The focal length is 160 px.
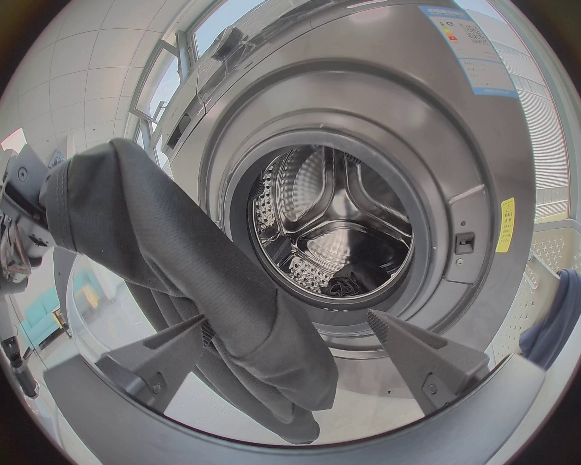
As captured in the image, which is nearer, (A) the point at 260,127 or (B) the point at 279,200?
(A) the point at 260,127

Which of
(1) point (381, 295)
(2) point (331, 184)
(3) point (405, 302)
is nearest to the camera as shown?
(3) point (405, 302)

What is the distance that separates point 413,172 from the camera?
0.114 m

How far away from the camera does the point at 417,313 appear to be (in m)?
0.157

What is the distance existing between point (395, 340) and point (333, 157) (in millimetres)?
434

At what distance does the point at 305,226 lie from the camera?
536mm

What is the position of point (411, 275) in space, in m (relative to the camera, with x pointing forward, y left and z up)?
(0.145, -0.134, -0.048)

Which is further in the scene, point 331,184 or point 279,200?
point 279,200

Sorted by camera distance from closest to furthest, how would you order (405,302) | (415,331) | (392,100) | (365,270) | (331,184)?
(415,331) → (392,100) → (405,302) → (365,270) → (331,184)

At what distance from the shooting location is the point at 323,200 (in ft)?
1.502

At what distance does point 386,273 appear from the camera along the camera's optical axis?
1.188ft

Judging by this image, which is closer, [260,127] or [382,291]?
[260,127]

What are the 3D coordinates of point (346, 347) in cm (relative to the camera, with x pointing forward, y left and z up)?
(25.3, -10.7, -22.2)

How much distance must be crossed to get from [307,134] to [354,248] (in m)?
0.420

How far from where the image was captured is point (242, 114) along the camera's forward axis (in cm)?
17.6

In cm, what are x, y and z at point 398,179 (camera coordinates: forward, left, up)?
(12.0, -9.5, 4.7)

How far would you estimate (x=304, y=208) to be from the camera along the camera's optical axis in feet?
1.698

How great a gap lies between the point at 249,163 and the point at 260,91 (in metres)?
0.094

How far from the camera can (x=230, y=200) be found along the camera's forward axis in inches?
9.50

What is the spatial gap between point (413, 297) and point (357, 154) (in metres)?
0.172

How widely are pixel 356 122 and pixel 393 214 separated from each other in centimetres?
34.7

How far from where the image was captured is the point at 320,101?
0.129m

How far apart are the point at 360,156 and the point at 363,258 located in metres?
0.428
